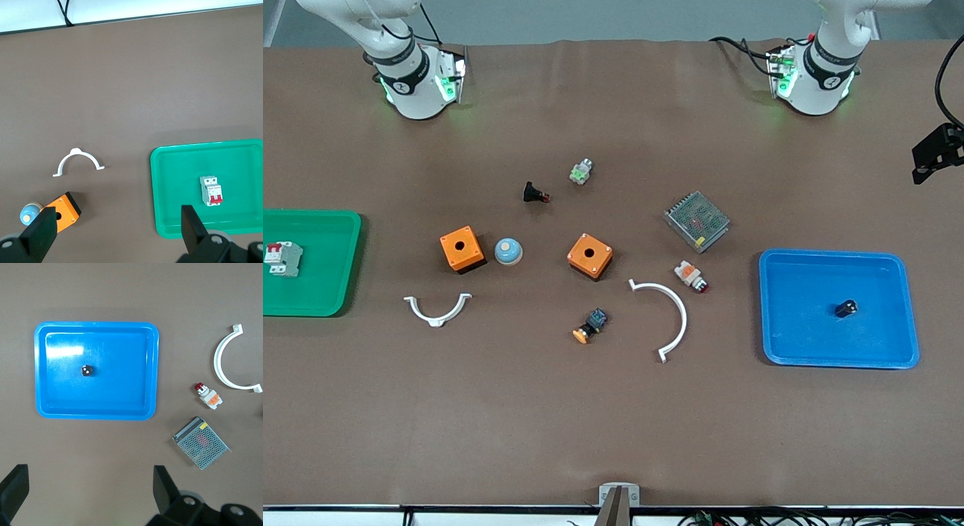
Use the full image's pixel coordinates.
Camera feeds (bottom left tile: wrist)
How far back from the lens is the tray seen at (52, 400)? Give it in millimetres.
622 millimetres.
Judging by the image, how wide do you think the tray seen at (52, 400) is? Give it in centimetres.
33.7 centimetres.
